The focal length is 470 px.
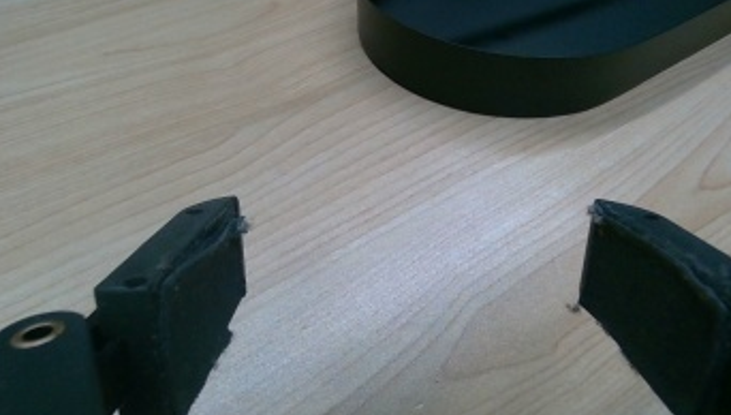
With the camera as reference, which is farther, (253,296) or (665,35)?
(665,35)

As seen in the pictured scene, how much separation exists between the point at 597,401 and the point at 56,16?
0.325 metres

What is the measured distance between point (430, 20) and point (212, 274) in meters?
0.216

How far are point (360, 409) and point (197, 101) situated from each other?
0.156 metres

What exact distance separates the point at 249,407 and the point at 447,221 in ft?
0.297

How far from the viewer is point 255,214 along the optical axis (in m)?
0.174

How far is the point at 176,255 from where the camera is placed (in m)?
0.074

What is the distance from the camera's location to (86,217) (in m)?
0.174

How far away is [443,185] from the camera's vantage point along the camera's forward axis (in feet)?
0.597

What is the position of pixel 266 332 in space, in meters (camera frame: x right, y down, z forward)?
(-0.031, 0.039, 0.145)

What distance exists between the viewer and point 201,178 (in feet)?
0.608

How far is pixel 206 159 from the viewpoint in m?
0.192

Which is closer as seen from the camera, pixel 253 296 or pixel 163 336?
pixel 163 336

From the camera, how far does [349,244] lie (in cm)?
16.5

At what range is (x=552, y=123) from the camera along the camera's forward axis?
0.671 feet

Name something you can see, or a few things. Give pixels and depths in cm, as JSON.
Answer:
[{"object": "tray", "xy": [511, 80], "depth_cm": 19.2}]

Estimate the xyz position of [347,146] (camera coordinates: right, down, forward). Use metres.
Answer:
(-0.008, -0.026, 0.196)
